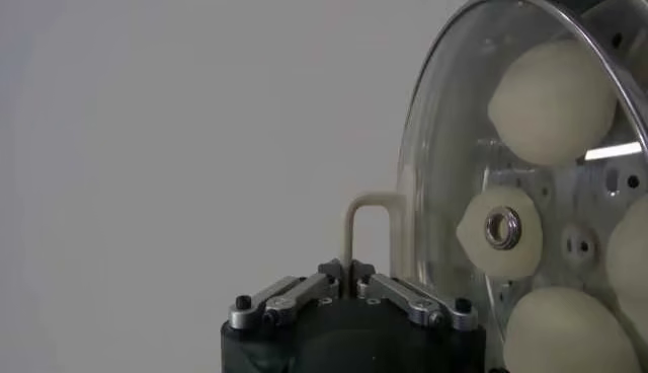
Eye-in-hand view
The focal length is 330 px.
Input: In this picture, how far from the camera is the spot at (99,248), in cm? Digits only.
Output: 53.5
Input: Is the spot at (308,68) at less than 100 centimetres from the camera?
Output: Yes.
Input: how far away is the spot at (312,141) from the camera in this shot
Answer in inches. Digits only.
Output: 21.5
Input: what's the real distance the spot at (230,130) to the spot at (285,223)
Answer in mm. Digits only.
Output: 177
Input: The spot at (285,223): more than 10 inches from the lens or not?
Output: Yes.
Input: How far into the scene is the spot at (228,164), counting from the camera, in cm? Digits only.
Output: 54.5
